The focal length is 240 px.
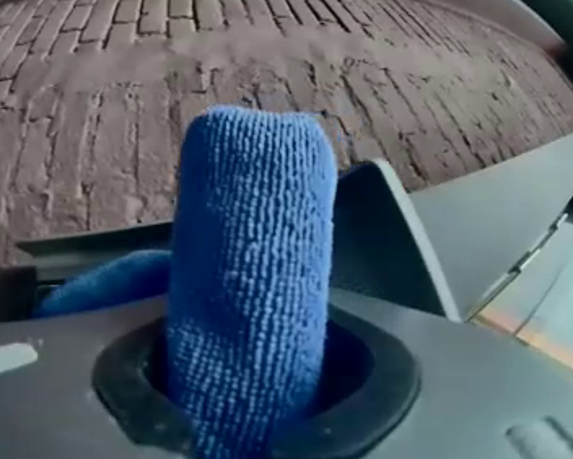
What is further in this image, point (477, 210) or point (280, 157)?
point (477, 210)

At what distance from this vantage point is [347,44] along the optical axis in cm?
46.5

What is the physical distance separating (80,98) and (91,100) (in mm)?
23

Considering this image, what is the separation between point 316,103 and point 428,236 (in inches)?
11.53

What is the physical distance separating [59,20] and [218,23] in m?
0.403

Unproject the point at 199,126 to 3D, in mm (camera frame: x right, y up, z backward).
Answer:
(-24, 27, -60)

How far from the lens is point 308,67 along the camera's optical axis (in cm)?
41.2

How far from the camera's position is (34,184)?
0.794 ft

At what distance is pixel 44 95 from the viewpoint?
261 millimetres

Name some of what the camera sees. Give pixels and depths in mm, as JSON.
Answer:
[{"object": "cloth", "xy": [243, 256], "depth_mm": 56}]

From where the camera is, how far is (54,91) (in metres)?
0.268

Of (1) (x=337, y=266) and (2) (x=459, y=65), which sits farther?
(2) (x=459, y=65)

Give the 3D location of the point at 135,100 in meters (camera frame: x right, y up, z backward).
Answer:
(-0.240, 0.195, -0.308)

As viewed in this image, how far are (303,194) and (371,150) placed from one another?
0.383 meters

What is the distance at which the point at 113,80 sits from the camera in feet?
0.991

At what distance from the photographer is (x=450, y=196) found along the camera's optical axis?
25.6cm

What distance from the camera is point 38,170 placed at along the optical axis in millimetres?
246

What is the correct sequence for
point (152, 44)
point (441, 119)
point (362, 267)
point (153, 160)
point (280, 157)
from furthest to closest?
point (441, 119) → point (152, 44) → point (153, 160) → point (362, 267) → point (280, 157)
